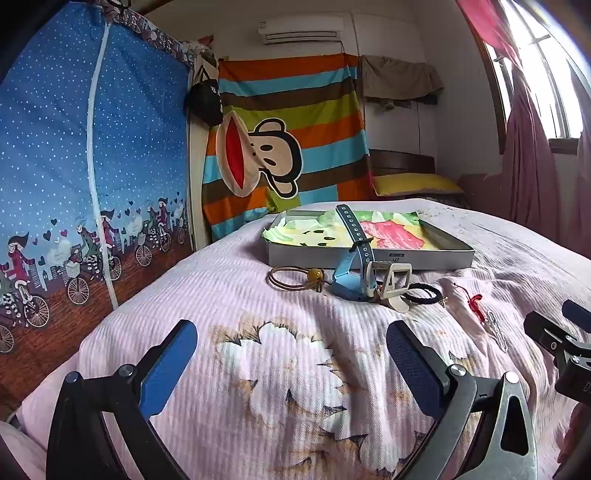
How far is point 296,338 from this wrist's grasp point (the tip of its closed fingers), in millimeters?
53

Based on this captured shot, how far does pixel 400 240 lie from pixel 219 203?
4.280 ft

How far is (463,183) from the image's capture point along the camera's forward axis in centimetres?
129.6

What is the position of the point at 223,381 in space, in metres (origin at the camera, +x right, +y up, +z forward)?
(-0.047, -0.084, 0.133)

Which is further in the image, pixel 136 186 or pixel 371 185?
pixel 371 185

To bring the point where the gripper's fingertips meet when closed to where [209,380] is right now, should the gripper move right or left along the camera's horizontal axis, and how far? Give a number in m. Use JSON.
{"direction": "left", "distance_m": 0.056}

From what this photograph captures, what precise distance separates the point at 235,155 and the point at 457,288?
5.179ft

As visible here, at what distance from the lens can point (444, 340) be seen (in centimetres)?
14.5

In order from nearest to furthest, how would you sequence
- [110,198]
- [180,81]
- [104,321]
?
1. [104,321]
2. [110,198]
3. [180,81]

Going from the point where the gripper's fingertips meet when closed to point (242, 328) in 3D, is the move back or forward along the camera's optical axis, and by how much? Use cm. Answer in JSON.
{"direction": "forward", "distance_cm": 4.1}

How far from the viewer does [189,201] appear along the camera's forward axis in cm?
135.9

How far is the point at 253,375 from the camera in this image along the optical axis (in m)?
0.139

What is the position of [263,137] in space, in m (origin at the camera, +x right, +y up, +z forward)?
(-0.222, 0.920, 1.564)

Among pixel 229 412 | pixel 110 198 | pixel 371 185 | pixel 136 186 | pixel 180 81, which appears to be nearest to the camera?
pixel 229 412

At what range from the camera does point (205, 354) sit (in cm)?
14.4

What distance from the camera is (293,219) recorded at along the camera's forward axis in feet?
1.725

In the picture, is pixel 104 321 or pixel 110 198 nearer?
pixel 104 321

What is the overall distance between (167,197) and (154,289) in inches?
37.61

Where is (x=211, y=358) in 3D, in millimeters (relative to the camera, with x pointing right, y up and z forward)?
(-57, -71, 143)

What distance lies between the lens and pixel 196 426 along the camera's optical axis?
11.2cm

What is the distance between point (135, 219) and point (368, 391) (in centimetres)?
95.7

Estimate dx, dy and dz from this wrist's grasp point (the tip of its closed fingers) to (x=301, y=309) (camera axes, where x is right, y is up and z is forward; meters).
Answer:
(0.010, -0.014, 0.081)

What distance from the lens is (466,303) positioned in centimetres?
19.6

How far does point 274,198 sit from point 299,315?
1.379 meters

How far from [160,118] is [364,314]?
3.903 feet

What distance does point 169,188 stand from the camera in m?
0.986

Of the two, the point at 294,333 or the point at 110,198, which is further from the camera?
the point at 110,198
